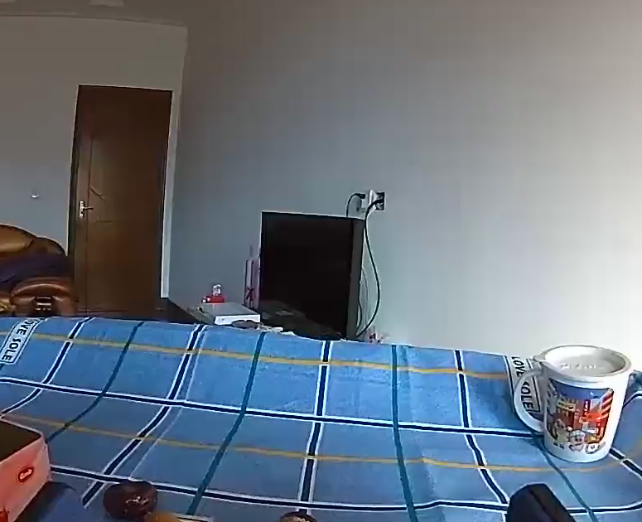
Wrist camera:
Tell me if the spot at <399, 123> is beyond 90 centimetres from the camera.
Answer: yes
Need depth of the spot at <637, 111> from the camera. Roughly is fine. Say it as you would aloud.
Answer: one hundred four centimetres
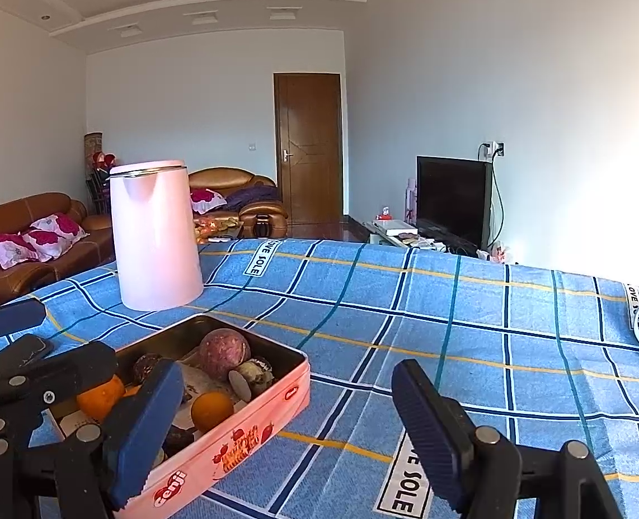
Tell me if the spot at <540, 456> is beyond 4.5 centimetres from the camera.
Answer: yes
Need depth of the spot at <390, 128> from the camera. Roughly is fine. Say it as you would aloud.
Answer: three hundred two centimetres
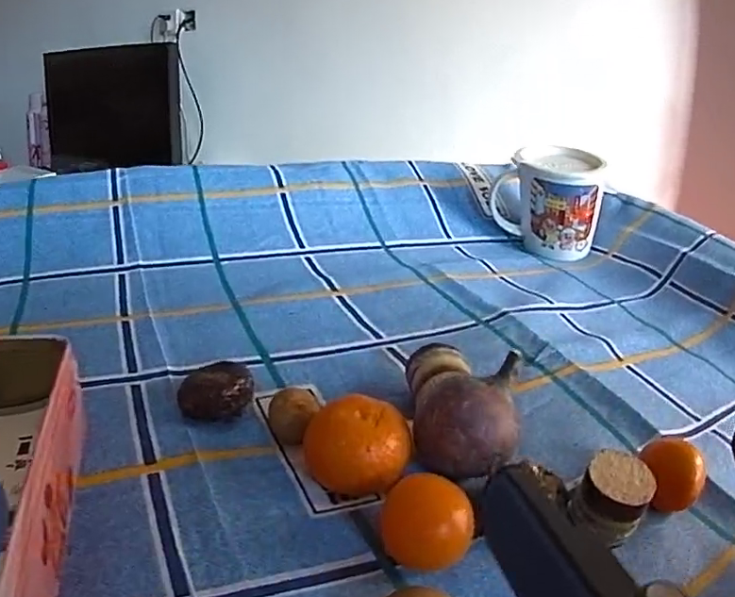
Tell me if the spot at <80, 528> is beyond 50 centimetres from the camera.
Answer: no
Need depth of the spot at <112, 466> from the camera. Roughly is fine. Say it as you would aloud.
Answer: twenty-three centimetres
